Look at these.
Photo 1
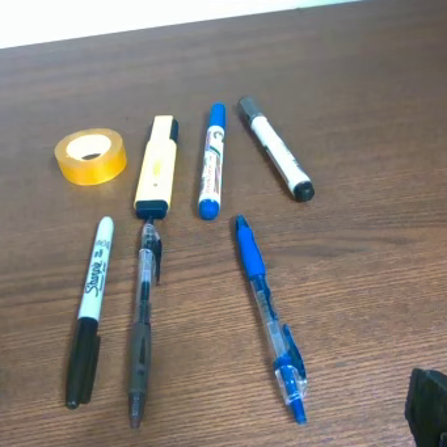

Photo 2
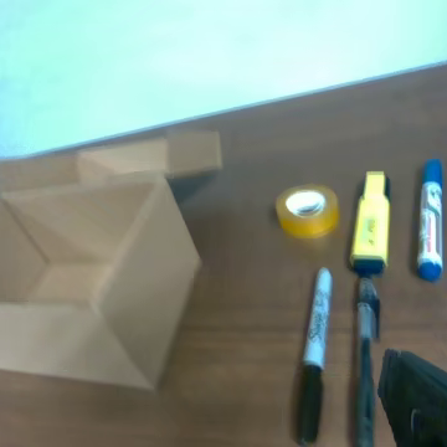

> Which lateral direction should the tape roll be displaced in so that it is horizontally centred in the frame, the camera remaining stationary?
Left.
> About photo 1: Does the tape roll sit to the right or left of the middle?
Left.
